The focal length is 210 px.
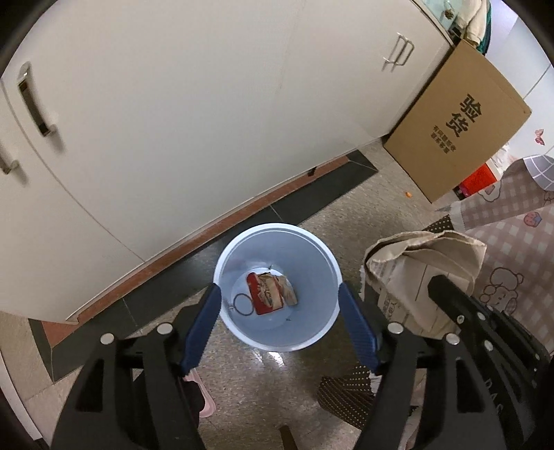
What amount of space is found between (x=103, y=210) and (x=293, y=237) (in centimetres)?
36.8

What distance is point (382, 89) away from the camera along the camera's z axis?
509 mm

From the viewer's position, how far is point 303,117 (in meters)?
0.44

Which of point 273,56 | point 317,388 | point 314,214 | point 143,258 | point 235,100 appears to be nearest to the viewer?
point 273,56

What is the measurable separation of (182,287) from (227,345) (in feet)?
0.70

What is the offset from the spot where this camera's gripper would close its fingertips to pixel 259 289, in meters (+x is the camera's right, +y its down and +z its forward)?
(-0.049, 0.121, 0.442)

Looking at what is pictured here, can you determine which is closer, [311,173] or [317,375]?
[317,375]

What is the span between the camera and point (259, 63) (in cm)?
23.9

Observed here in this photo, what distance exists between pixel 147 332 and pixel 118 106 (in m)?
0.59

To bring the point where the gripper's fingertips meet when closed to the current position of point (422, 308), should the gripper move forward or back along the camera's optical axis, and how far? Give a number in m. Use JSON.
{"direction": "back", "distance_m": 0.021}

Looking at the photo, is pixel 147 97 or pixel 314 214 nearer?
pixel 147 97

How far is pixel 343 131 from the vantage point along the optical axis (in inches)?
24.87

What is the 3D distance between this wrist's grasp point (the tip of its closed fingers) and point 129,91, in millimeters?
256

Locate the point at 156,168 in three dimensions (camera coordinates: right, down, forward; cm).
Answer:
(-19.4, -10.3, 29.2)

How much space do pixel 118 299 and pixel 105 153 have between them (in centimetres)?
51.8

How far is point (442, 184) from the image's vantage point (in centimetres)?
85.6

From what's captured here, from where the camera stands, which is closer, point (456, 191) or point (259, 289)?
point (259, 289)

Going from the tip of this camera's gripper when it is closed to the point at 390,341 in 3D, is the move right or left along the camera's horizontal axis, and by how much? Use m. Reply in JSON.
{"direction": "right", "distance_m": 0.044}

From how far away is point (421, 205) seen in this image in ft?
3.08

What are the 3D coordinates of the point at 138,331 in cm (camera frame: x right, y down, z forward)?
(-41.6, 29.6, 48.6)

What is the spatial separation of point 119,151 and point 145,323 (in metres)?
0.51

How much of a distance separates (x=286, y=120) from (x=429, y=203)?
1.00 m

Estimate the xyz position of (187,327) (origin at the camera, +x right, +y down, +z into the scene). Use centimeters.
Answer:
(-3.6, 3.8, 7.5)

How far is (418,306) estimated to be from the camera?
0.11 m

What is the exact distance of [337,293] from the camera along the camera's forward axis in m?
0.39

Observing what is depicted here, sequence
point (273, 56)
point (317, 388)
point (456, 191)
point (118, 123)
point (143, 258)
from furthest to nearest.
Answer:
1. point (456, 191)
2. point (317, 388)
3. point (143, 258)
4. point (273, 56)
5. point (118, 123)

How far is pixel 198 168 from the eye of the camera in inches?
14.56
